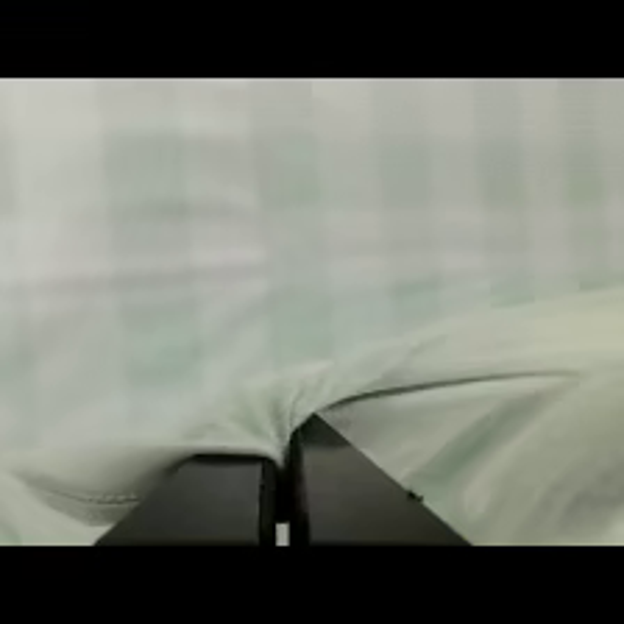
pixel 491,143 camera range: 421 millimetres
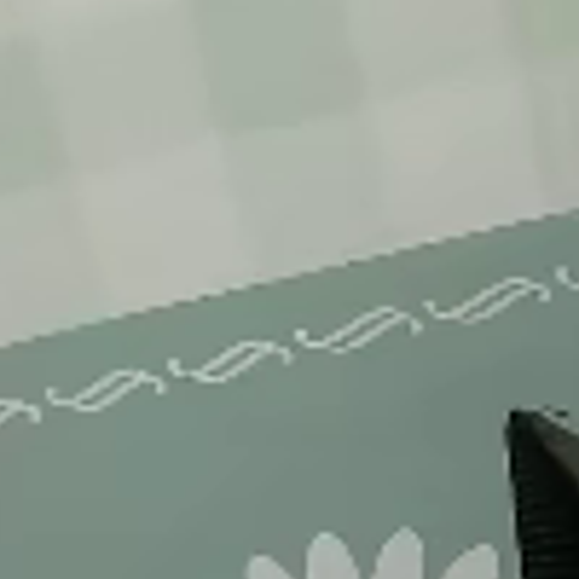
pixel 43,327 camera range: 365 millimetres
